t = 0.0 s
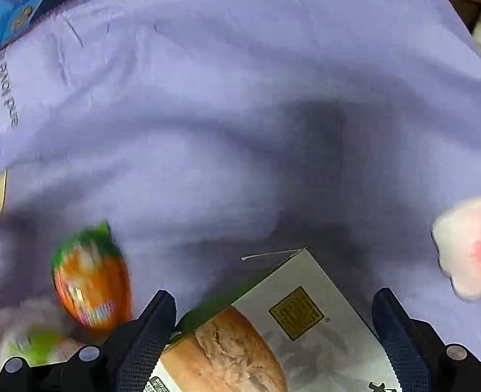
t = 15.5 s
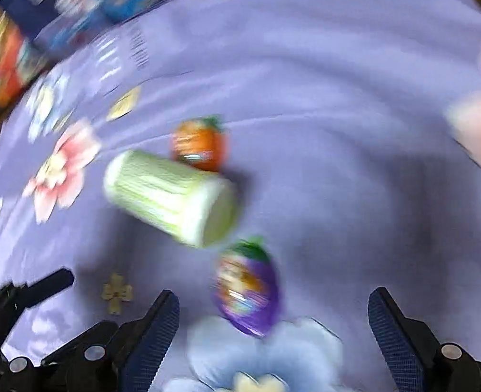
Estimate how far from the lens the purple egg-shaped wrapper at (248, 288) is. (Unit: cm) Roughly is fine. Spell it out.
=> Nineteen centimetres
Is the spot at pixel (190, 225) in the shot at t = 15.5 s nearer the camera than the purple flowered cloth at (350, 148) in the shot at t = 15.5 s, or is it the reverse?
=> The spot at pixel (190, 225) in the shot at t = 15.5 s
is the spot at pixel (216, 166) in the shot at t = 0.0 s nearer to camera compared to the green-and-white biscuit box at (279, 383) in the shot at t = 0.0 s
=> No
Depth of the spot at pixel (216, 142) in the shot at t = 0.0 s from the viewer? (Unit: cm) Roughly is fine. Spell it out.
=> Eighteen centimetres
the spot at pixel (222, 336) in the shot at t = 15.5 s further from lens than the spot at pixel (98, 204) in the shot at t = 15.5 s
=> No
